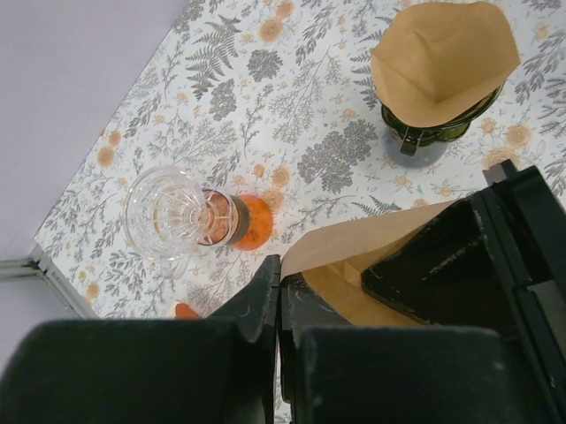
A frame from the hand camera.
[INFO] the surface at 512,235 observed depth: 0.122 m
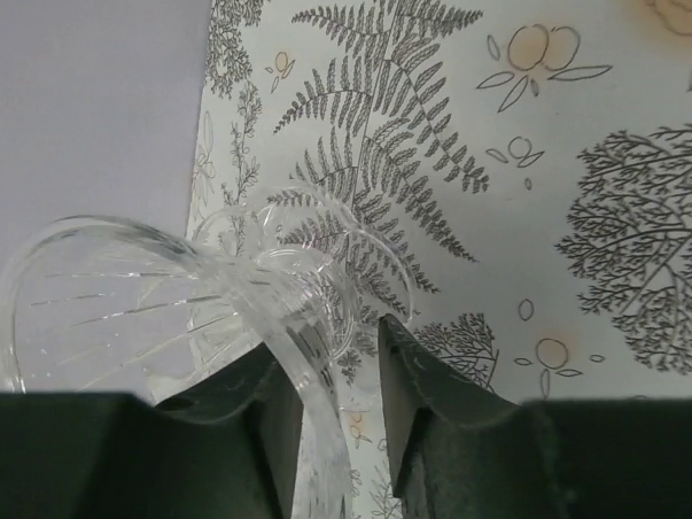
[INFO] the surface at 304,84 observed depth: 0.171 m
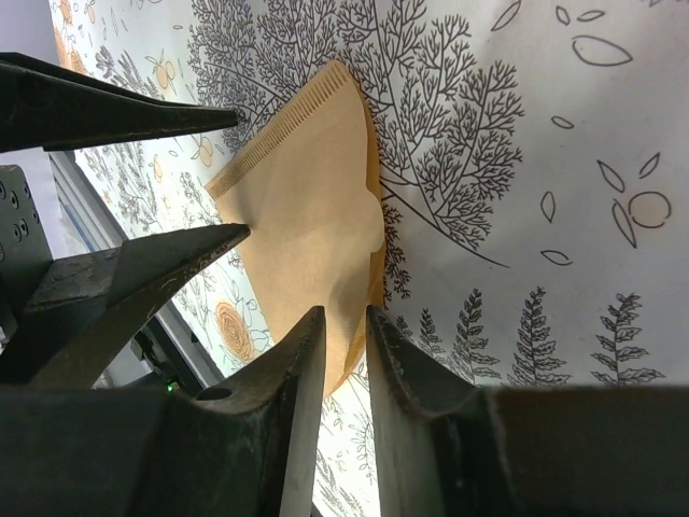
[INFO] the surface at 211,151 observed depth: 0.199 m
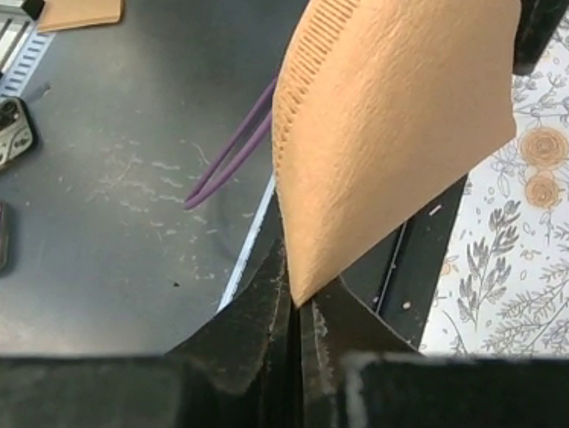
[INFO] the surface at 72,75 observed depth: 0.677 m
